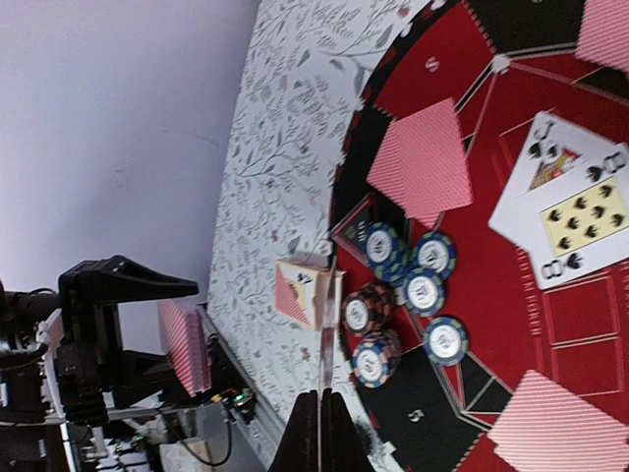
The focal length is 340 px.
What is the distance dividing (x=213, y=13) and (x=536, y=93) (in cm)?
62.3

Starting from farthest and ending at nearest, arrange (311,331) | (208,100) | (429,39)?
(208,100), (311,331), (429,39)

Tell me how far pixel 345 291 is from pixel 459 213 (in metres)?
0.15

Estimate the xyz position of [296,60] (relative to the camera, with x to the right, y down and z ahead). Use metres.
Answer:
(-0.028, -0.242, 0.426)

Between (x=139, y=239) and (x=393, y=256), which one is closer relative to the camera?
(x=393, y=256)

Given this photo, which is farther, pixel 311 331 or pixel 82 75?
pixel 82 75

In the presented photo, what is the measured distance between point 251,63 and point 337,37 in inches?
9.96

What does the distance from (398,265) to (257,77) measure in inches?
16.63

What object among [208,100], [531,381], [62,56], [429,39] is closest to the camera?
[531,381]

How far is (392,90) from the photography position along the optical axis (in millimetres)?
287

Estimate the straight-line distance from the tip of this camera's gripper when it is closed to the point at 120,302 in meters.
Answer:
0.17

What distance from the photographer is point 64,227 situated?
52.4 cm

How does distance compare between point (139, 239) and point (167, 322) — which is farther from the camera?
point (139, 239)

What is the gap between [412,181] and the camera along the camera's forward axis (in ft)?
0.88

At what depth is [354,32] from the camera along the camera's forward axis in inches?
13.01

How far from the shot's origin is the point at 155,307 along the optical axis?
0.69 meters

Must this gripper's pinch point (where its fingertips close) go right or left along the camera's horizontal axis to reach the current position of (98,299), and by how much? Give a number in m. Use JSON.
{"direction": "left", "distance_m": 0.146}

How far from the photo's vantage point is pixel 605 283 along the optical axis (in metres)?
0.14

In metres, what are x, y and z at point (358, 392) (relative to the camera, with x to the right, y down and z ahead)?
(0.043, 0.162, 0.314)

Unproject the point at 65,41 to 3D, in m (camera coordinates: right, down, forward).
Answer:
(-0.449, -0.344, 0.414)

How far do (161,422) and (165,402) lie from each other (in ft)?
3.31

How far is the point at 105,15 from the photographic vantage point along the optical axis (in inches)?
17.28

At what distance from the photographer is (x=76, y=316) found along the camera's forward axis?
0.602 ft

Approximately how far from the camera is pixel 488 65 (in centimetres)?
20.7

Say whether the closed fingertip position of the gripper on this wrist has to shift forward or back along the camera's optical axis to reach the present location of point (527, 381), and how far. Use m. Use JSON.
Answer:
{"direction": "forward", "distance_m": 0.087}

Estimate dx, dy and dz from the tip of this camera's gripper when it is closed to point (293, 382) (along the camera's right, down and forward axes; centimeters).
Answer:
(-3.2, 14.3, 32.0)

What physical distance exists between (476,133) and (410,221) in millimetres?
91
